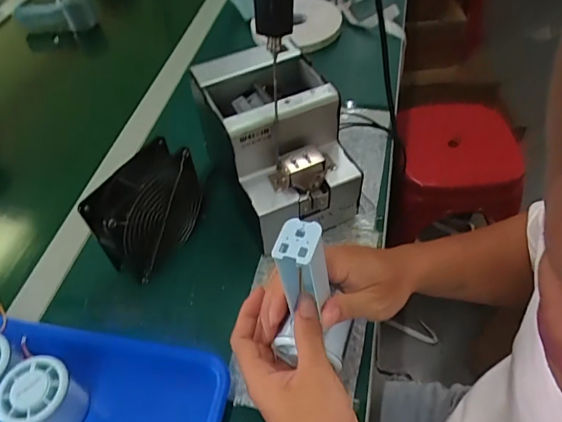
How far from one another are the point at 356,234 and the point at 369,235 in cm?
1.6

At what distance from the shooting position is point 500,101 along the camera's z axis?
1.385 meters

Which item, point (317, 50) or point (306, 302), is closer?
point (306, 302)

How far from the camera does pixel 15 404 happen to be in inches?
14.50

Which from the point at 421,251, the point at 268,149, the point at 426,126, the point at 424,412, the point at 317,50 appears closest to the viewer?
the point at 421,251

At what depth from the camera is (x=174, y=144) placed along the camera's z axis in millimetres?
582

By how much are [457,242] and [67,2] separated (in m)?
0.818

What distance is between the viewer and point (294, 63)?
539mm

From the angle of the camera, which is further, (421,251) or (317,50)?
(317,50)

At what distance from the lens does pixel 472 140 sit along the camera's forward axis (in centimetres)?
107.7

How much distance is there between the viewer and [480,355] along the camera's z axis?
1.116 m

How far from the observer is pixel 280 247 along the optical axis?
0.289 metres

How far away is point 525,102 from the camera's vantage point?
141.3 cm

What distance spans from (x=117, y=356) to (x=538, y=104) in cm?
145.6

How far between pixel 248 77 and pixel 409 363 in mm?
916

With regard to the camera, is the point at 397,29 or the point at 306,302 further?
the point at 397,29

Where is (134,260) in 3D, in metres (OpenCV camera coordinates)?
(-0.154, 0.052, 0.475)

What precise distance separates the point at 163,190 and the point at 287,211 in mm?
131

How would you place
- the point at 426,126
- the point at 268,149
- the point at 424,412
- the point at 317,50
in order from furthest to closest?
1. the point at 426,126
2. the point at 317,50
3. the point at 424,412
4. the point at 268,149

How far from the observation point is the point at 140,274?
0.496m

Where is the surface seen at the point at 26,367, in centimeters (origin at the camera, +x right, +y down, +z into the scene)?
(-21.9, 13.5, 38.9)

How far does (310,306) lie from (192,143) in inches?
12.47

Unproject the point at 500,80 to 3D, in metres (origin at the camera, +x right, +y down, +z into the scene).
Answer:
(0.674, -0.402, 1.387)
